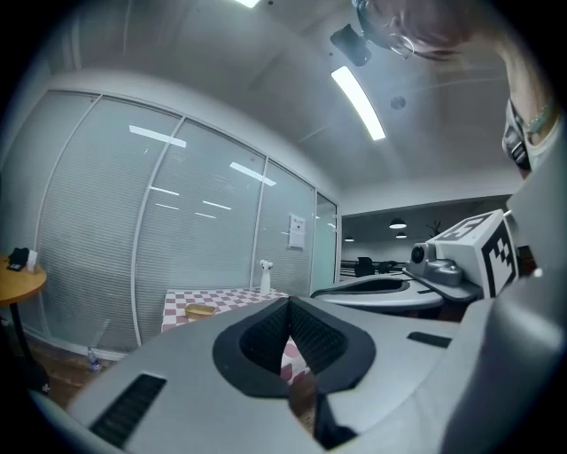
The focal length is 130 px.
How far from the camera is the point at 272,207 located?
1.63 metres

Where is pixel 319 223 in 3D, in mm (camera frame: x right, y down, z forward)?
(605, -100, 2358)

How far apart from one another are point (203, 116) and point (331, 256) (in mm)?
2975

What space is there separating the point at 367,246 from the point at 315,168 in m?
3.27

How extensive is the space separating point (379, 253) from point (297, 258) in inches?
134.26

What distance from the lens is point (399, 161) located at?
2.02 meters

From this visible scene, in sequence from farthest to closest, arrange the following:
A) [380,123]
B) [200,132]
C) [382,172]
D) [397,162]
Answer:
1. [382,172]
2. [397,162]
3. [380,123]
4. [200,132]

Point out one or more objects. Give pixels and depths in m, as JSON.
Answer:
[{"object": "white wall notice", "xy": [296, 231], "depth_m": 1.882}]

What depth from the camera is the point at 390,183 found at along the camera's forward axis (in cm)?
220.7

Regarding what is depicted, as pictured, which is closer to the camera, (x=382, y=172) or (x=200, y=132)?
(x=200, y=132)

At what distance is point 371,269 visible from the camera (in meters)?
2.08

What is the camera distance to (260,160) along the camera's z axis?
61.02 inches

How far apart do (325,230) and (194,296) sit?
7.365ft

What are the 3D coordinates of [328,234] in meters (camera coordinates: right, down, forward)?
(0.831, 0.116, 2.542)

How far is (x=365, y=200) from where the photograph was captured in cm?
254.7

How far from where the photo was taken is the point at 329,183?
2665 millimetres

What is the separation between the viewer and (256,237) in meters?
1.44

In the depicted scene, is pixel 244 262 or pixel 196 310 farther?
pixel 244 262
